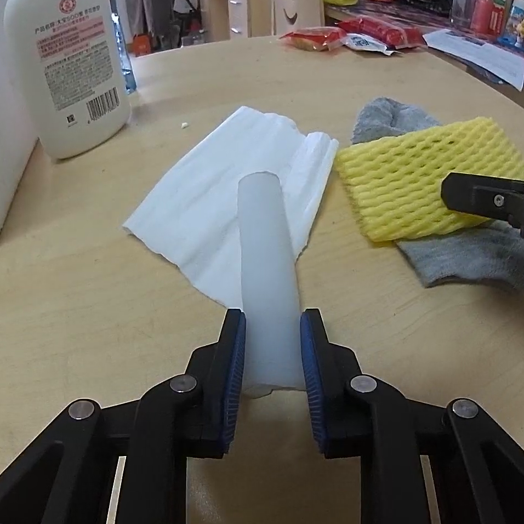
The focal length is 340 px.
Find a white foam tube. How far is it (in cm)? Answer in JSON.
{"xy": [270, 297], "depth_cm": 13.0}
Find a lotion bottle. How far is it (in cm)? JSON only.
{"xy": [57, 12], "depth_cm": 14.5}
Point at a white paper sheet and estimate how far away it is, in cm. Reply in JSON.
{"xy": [508, 64], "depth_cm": 45.1}
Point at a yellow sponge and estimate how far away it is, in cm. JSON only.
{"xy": [392, 178], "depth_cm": 16.0}
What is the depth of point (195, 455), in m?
0.07
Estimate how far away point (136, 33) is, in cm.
272.1
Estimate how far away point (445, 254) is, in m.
0.14
